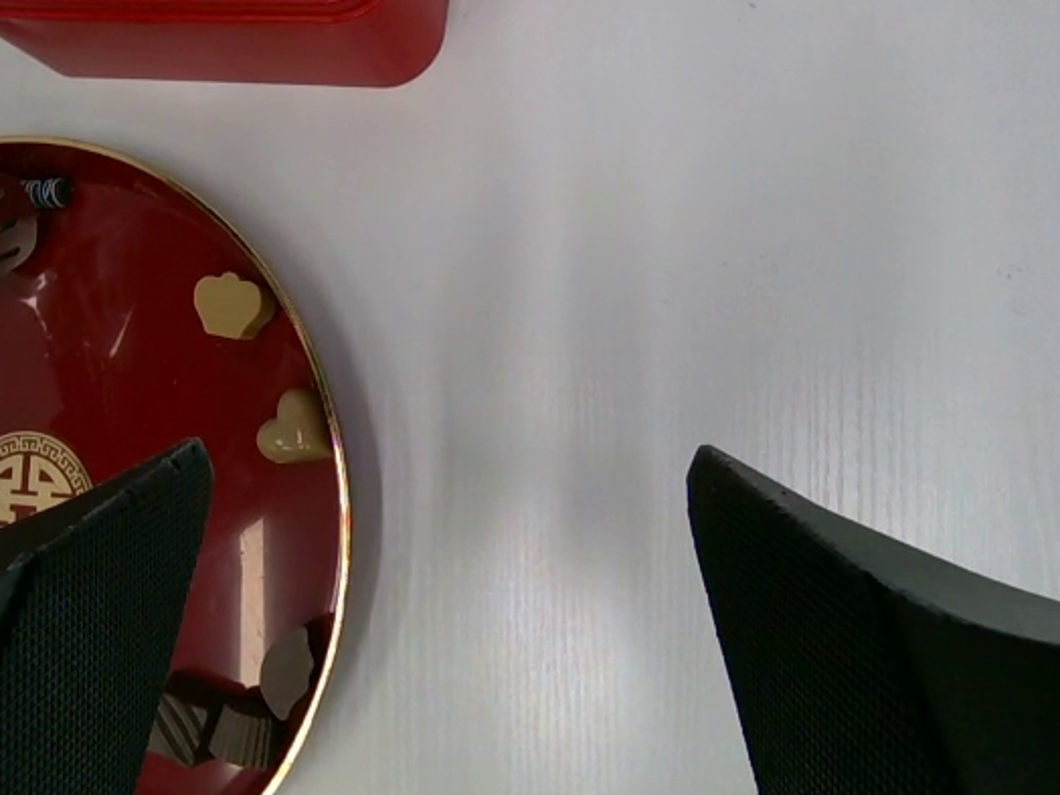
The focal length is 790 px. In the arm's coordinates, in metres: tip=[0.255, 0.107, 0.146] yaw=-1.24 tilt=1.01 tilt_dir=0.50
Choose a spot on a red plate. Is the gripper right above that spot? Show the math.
Red plate: pixel (85, 350)
Going straight down, the gripper lands at: (548, 463)
Gap right in the image ≈ -0.188 m
Gap up in the image ≈ 0.043 m
Image right, in the arm's axes = (cos(yaw), sin(yaw)) = (cos(-1.24), sin(-1.24)) = (0.325, -0.946)
Image up, in the arm's axes = (-sin(yaw), cos(yaw)) = (0.946, 0.325)
Move = gap right · image right + gap up · image up = -0.188 · (0.325, -0.946) + 0.043 · (0.946, 0.325) = (-0.020, 0.192) m
Goal = tip + move = (0.255, 0.107) + (-0.020, 0.192) = (0.235, 0.299) m
Length of the move = √((-0.020)² + 0.192²) = 0.193 m
Lined up (within 0.02 m)? 0.193 ≥ 0.02, so no
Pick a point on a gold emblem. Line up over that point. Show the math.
Gold emblem: pixel (27, 472)
Going straight down, the gripper lands at: (548, 463)
Gap right in the image ≈ -0.214 m
Gap up in the image ≈ -0.006 m
Image right, in the arm's axes = (cos(yaw), sin(yaw)) = (cos(-1.24), sin(-1.24)) = (0.325, -0.946)
Image up, in the arm's axes = (-sin(yaw), cos(yaw)) = (0.946, 0.325)
Move = gap right · image right + gap up · image up = -0.214 · (0.325, -0.946) + (-0.006) · (0.946, 0.325) = (-0.075, 0.200) m
Goal = tip + move = (0.255, 0.107) + (-0.075, 0.200) = (0.180, 0.307) m
Length of the move = √((-0.075)² + 0.200²) = 0.214 m
Lined up already (within 0.02 m)? 0.214 ≥ 0.02, so no
